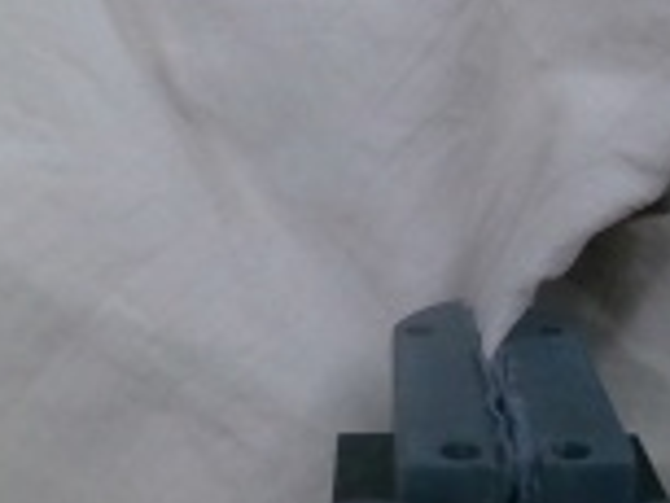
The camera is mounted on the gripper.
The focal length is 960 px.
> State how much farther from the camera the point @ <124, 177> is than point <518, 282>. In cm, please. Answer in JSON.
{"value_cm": 2.9}
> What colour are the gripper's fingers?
The gripper's fingers are blue-grey.
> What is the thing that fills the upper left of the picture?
It is a piece of wrinkled cloth.
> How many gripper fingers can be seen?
There are two gripper fingers.
